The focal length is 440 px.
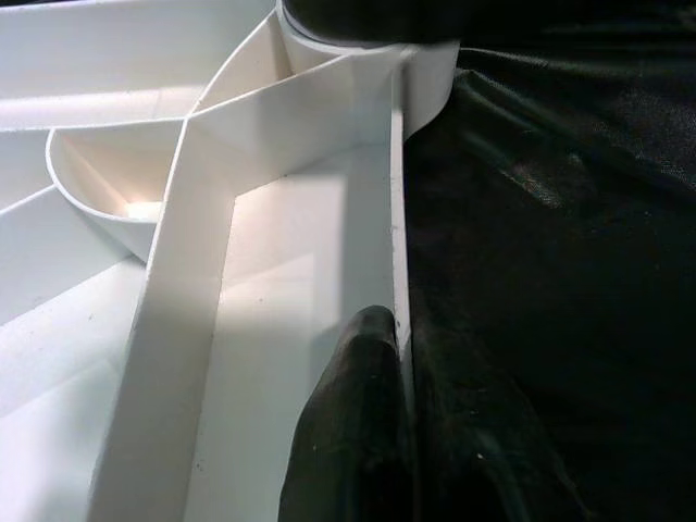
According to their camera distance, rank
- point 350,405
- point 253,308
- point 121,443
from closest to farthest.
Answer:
point 350,405 → point 121,443 → point 253,308

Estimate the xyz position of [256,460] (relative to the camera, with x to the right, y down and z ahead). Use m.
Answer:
(-0.024, 0.050, 0.110)

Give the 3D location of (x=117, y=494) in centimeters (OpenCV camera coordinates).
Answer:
(-4.3, 4.3, 8.0)

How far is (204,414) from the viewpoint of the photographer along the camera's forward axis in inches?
4.68

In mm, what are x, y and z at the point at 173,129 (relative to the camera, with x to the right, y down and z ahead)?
(-58, -43, 142)

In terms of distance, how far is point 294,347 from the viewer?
125 millimetres

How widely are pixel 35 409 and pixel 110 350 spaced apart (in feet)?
0.086

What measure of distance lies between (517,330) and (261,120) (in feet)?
0.323

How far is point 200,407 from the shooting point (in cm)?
11.9

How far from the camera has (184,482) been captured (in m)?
0.108

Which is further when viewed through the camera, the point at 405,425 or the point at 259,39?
the point at 259,39

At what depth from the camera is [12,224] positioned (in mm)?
134

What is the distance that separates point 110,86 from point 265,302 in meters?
0.148

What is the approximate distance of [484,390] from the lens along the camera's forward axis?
61 mm

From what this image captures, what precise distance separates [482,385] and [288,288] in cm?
8.4

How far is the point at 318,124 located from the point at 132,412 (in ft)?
0.326

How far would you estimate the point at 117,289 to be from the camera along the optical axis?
14.8cm

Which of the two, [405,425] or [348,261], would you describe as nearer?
[405,425]

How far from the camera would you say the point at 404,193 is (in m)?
0.114

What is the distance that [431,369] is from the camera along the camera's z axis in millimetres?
68

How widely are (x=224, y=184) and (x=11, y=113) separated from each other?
137 mm

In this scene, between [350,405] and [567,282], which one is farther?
[567,282]

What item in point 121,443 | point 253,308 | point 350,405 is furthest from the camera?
point 253,308
